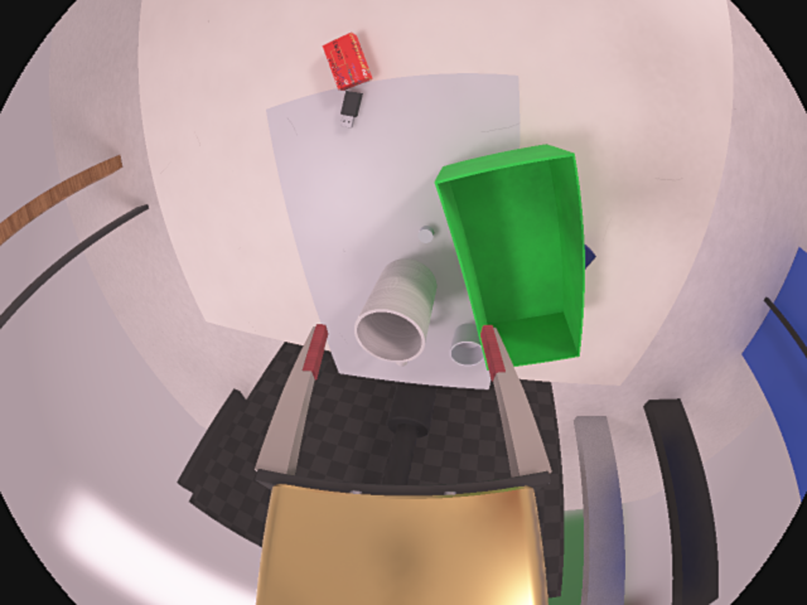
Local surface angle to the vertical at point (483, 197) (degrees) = 90
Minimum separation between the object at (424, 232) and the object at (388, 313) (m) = 0.030
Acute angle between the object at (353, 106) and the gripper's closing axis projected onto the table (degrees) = 75
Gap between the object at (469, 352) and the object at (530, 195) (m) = 0.006
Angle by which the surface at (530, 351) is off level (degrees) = 90
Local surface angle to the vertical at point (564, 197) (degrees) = 0
